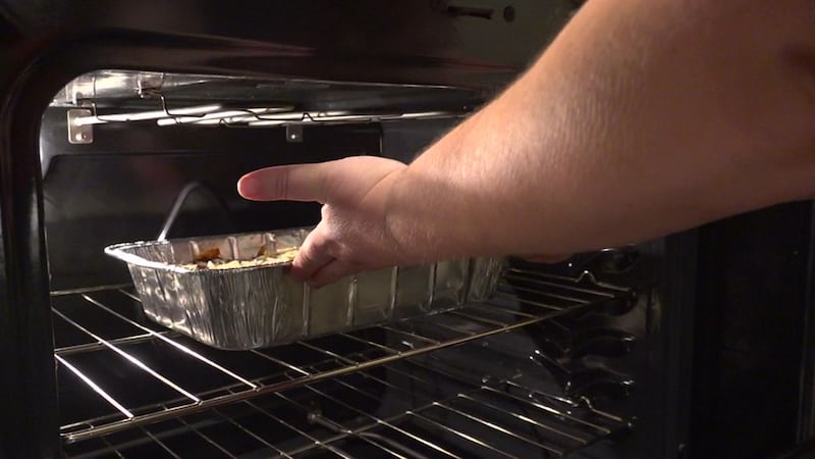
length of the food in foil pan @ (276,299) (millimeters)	310
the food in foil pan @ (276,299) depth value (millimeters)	978
